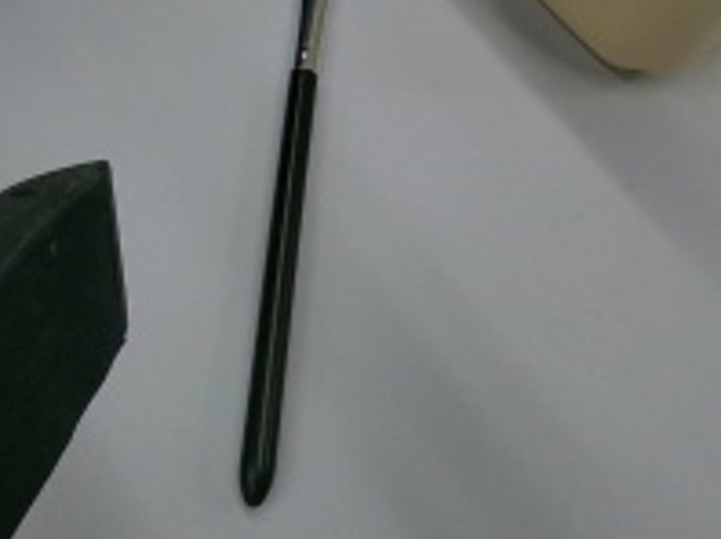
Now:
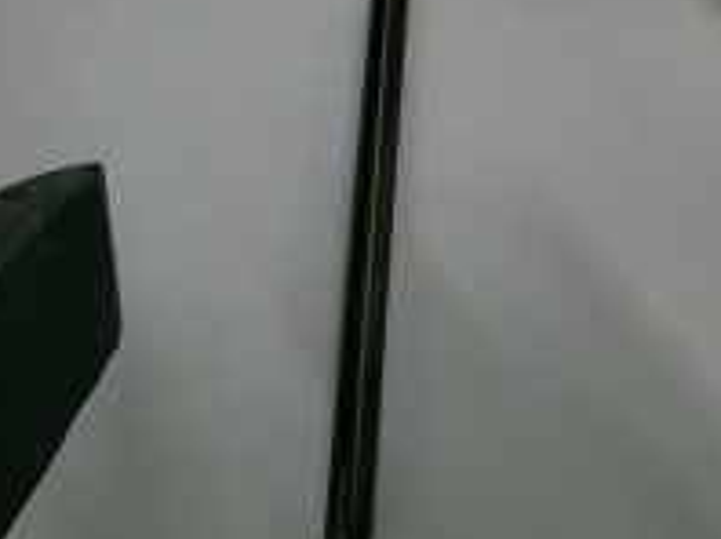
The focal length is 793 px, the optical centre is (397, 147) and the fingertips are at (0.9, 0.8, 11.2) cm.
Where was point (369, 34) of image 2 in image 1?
[285, 111]
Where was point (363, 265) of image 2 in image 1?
[275, 275]
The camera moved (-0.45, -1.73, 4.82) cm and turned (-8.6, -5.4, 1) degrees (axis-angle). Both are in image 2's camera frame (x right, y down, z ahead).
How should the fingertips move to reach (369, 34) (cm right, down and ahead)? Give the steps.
Same point in image 1: (285, 111)
Lens distortion: small
Corrected for the turn = (285, 111) rotated by (8.6, 5.4, -1) degrees = (358, -8)
Parallax in y = -8 - 34 = -42 px
Pixels from centre = -8 - 147 = -155 px
Depth = (focal length * move down - pixels from centre * move ahead) / parallax = (793 * (-1.73) - (-155) * 4.82) / (-42) = (-1371.89 - (-747.1)) / (-42) = -624.79 / (-42) = 14.9 cm
Right of the camera = (x - centre x) * depth / focal length = (369 - 397) * 14.9 / 793 = -0.5 cm
Down from the camera = (y - centre y) * depth / focal length = (34 - 147) * 14.9 / 793 = -2.1 cm
From the fingertips = (right, down, depth) - fingertips = (-0.5, -2.1, 14.9) - (0.9, 0.8, 11.2) = (-1.4, -2.9, 3.7) cm
Is that point where the fingertips would close? no
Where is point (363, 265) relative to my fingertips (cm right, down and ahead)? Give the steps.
Same point in image 1: (275, 275)
Lens distortion: small
Corrected for the turn = (275, 275) rotated by (8.6, 5.4, -1) degrees = (353, 156)
Parallax in y = 156 - 265 = -109 px
Pixels from centre = 156 - 147 = 9 px
Depth = (focal length * move down - pixels from centre * move ahead) / parallax = (793 * (-1.73) - 9 * 4.82) / (-109) = (-1371.89 - 43.38) / (-109) = -1415.27 / (-109) = 13.0 cm
Right of the camera = (x - centre x) * depth / focal length = (363 - 397) * 13.0 / 793 = -0.6 cm
Down from the camera = (y - centre y) * depth / focal length = (265 - 147) * 13.0 / 793 = 1.9 cm
From the fingertips = (right, down, depth) - fingertips = (-0.6, 1.9, 13.0) - (0.9, 0.8, 11.2) = (-1.5, 1.1, 1.8) cm
Is that point where the fingertips would close? maybe
